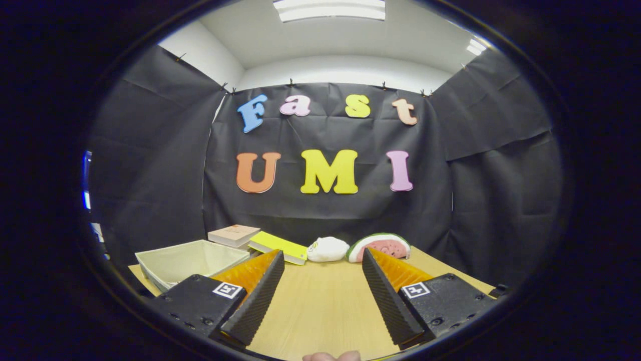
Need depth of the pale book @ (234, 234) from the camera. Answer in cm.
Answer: 60.5 cm
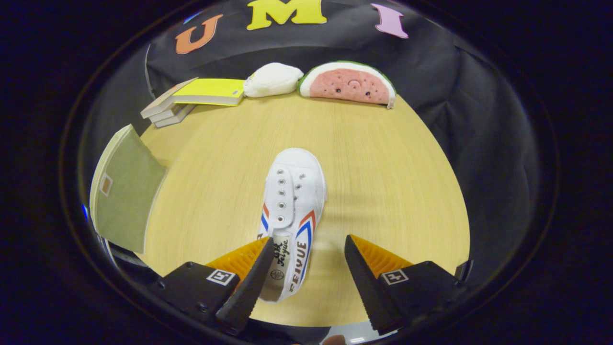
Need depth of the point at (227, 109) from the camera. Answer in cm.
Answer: 40.7 cm
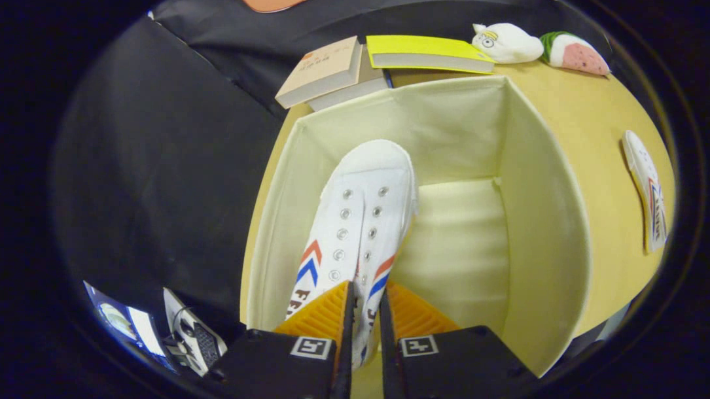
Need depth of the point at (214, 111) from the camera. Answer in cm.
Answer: 59.0 cm
